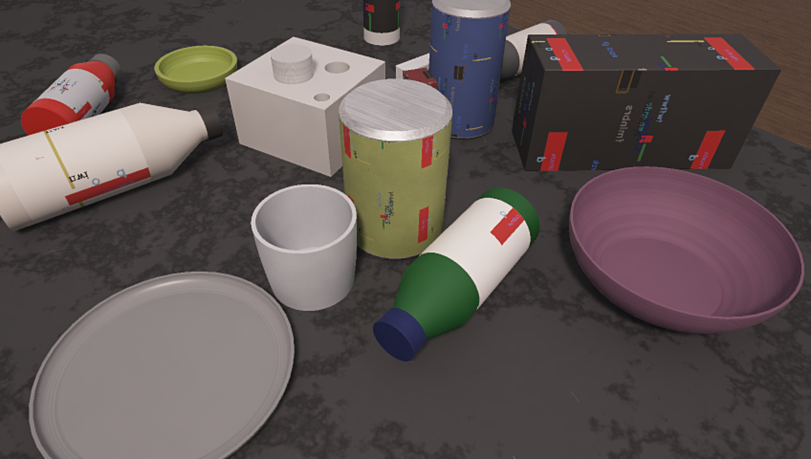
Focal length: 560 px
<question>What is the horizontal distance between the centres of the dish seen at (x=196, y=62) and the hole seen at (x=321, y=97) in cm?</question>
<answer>21.9</answer>
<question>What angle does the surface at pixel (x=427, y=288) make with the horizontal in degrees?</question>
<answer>25</answer>
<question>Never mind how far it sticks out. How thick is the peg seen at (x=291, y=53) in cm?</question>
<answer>3.4</answer>
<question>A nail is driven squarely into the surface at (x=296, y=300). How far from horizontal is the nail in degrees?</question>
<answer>7</answer>
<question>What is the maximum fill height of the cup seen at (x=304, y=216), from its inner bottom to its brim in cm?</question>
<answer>5.4</answer>
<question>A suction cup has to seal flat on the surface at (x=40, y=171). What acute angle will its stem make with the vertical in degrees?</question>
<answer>52</answer>
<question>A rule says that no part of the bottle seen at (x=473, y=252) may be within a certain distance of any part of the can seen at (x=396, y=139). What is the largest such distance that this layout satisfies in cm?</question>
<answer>1.3</answer>
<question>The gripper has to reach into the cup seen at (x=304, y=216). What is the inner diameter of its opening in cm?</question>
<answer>6.1</answer>
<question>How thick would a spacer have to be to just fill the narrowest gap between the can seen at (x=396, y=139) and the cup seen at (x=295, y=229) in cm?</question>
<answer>0.8</answer>
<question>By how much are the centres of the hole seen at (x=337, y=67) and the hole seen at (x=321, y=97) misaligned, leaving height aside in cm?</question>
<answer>5.3</answer>
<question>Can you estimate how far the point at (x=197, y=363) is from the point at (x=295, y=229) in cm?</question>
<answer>11.2</answer>
